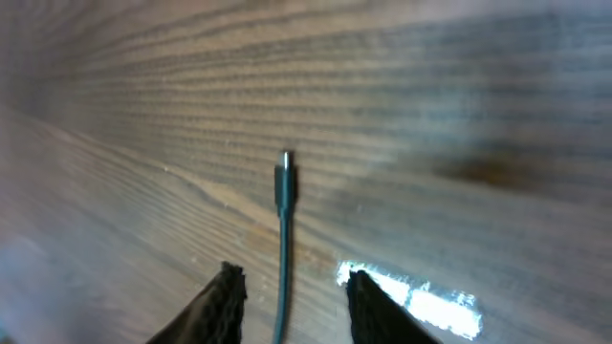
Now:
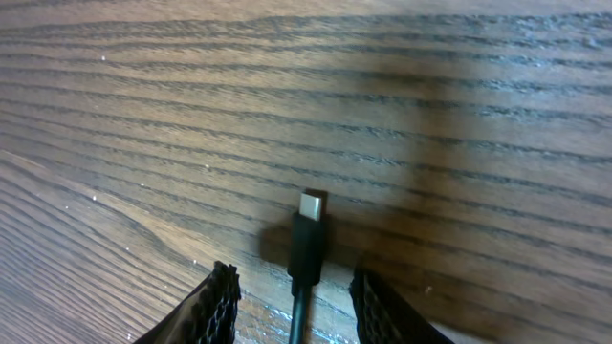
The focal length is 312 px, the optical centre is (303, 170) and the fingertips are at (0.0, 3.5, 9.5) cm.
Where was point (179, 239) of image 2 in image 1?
[216, 191]
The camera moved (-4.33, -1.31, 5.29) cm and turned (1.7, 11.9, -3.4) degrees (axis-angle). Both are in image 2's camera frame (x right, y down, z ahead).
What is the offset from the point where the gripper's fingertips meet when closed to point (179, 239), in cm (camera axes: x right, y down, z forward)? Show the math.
Match in image 1: (216, 191)
Lens distortion: small
With the camera's turn undone = (216, 191) rotated by (-1.7, -11.9, 3.4) degrees = (139, 195)
Disparity in y = 195 - 239 = -44 px
Pixels from centre = 195 - 170 = 25 px
Depth = (focal length * move down - pixels from centre * move ahead) / disparity = (312 * (-1.31) - 25 * 5.29) / (-44) = (-408.72 - 132.25) / (-44) = -540.97 / (-44) = 12.3 cm
Right of the camera = (x - centre x) * depth / focal length = (179 - 303) * 12.3 / 312 = -4.9 cm
Down from the camera = (y - centre y) * depth / focal length = (239 - 170) * 12.3 / 312 = 2.7 cm
Offset = (right, down, depth) - fingertips = (-4.9, 2.7, 12.3) - (0.0, 3.5, 9.5) = (-4.9, -0.8, 2.8) cm
Would the fingertips close on that exact spot? no
